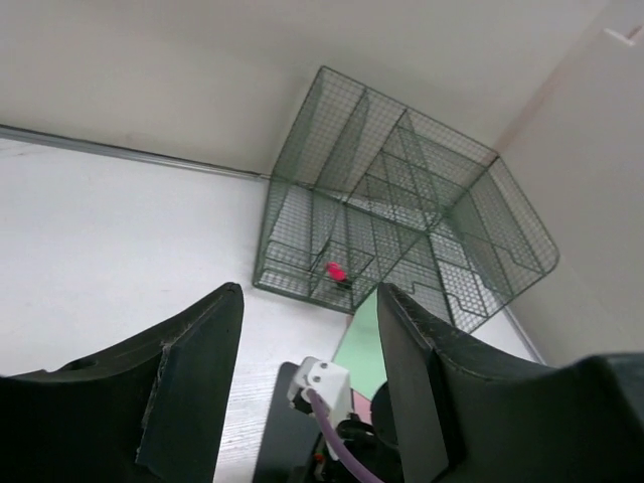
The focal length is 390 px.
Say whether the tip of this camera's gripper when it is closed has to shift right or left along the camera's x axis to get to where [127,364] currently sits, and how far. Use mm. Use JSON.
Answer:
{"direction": "left", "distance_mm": 31}

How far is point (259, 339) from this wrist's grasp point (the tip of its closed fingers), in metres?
0.422

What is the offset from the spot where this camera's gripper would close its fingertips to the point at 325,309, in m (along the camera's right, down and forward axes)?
(0.007, 0.084, 0.488)

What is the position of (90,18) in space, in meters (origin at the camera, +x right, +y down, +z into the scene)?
(-0.323, -0.314, 0.535)

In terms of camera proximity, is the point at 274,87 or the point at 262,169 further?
the point at 262,169

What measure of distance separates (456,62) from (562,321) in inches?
22.51

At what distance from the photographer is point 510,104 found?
34.62 inches

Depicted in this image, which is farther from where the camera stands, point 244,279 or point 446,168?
point 446,168

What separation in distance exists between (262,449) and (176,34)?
584mm

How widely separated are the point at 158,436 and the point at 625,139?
3.037 feet

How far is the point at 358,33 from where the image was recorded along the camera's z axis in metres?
0.661

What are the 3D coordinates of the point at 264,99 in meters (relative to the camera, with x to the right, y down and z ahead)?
(-0.109, -0.264, 0.701)

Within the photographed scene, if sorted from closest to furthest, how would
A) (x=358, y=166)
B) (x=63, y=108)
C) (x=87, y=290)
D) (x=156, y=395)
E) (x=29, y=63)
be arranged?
(x=156, y=395) < (x=87, y=290) < (x=29, y=63) < (x=63, y=108) < (x=358, y=166)

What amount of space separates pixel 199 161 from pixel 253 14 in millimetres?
282

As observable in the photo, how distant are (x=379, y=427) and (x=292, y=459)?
0.729ft

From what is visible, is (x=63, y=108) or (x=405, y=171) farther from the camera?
(x=405, y=171)

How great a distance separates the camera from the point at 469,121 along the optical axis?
0.883 meters

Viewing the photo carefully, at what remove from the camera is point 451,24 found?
0.695m

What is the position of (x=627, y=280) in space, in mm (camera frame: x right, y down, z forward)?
(561, 61, 722)

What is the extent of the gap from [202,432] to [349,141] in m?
0.742

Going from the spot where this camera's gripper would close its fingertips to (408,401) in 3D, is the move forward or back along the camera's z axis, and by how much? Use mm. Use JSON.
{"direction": "back", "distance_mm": 54}

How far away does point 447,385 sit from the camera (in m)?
0.066

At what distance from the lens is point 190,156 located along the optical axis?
744mm

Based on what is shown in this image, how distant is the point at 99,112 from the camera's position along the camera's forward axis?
0.632 metres

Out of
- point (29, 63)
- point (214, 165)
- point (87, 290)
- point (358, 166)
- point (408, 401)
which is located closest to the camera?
point (408, 401)

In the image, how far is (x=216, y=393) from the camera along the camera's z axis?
113 millimetres

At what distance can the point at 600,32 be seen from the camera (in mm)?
783
